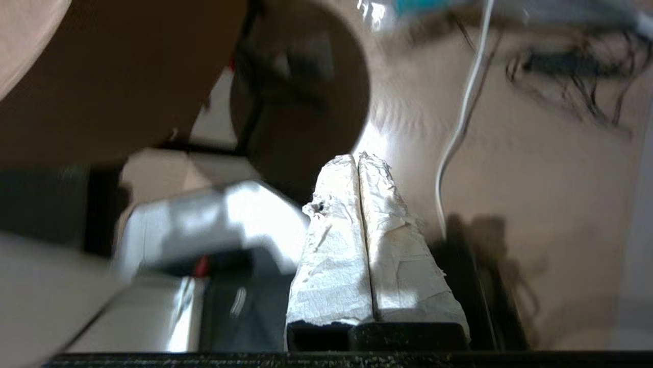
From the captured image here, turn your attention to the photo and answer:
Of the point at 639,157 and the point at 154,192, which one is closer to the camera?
the point at 639,157

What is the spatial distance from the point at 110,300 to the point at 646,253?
88.9cm

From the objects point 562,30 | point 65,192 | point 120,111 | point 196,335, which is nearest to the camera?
point 120,111

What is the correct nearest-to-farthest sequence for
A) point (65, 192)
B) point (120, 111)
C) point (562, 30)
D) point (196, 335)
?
point (120, 111)
point (196, 335)
point (562, 30)
point (65, 192)

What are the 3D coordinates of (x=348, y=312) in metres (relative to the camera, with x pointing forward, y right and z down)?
(0.070, 0.005, 0.027)

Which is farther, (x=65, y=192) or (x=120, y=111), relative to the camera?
(x=65, y=192)

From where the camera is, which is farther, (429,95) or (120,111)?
(429,95)

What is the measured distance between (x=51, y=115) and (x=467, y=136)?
677 mm

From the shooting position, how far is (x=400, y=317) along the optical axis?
7.1cm

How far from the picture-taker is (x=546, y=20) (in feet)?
1.91

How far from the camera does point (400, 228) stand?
89 mm

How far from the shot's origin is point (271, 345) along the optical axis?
34.2 centimetres

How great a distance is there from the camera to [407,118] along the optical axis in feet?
2.38

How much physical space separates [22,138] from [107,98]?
2.42 inches

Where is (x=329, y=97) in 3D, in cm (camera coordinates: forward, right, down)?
(75.6, 1.1, -20.5)

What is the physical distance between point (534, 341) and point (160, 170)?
1006 mm

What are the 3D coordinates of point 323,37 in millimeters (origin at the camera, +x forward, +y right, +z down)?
(740, -4, -338)

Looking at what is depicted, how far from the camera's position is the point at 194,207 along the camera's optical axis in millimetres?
570

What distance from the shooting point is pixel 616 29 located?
1.969 feet

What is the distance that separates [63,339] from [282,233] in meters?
0.31

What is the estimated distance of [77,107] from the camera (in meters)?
0.24

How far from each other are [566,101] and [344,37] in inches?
18.50

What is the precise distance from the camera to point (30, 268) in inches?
9.88
